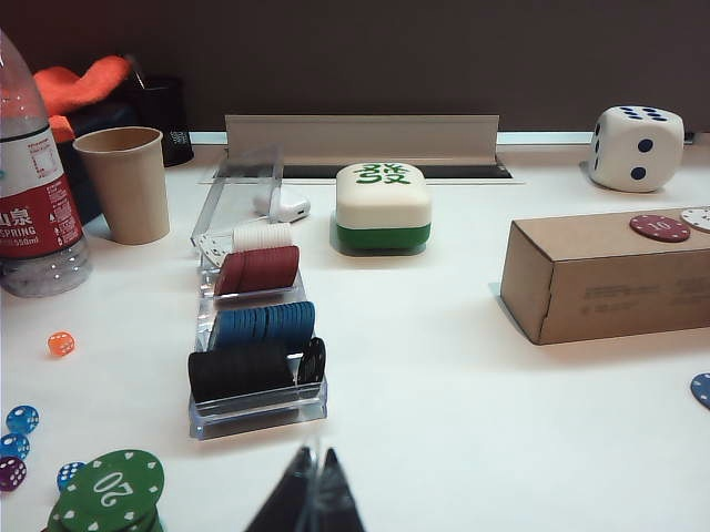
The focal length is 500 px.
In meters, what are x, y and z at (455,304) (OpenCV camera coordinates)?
(0.071, 0.029, 0.395)

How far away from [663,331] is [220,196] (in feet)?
1.474

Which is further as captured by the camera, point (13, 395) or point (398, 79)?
point (398, 79)

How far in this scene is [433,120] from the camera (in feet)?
2.215

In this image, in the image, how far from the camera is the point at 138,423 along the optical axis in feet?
0.963

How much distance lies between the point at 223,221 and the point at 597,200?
16.12 inches

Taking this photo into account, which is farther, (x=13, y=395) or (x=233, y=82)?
(x=233, y=82)

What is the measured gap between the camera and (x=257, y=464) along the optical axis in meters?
0.269

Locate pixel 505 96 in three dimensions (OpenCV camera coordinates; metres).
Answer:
(0.194, -0.235, 0.696)

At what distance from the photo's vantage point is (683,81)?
2.261ft

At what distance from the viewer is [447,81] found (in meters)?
0.683

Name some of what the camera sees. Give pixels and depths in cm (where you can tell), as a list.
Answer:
- clear chip rack (262,412)
- paper cup (125,184): 44.4 cm
- bottle (34,198): 36.6 cm
- red chip (660,228): 35.2 cm

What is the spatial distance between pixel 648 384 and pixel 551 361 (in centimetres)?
5.8

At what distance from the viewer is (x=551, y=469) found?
0.266 m

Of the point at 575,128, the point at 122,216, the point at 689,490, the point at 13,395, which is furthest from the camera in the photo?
the point at 575,128

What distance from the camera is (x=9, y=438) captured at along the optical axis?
0.268 m

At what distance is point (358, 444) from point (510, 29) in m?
0.580

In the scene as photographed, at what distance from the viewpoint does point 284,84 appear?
0.680 meters
